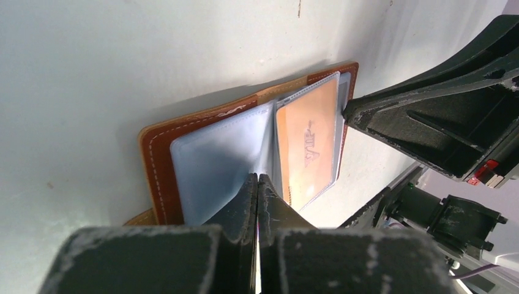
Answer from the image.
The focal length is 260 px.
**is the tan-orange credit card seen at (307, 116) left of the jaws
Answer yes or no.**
no

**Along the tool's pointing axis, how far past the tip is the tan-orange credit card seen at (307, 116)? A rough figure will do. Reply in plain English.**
34mm.

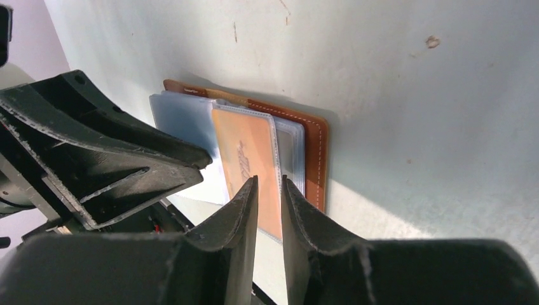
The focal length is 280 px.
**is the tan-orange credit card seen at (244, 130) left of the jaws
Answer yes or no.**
yes

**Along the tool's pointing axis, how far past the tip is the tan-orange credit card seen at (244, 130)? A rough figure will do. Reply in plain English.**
35mm.

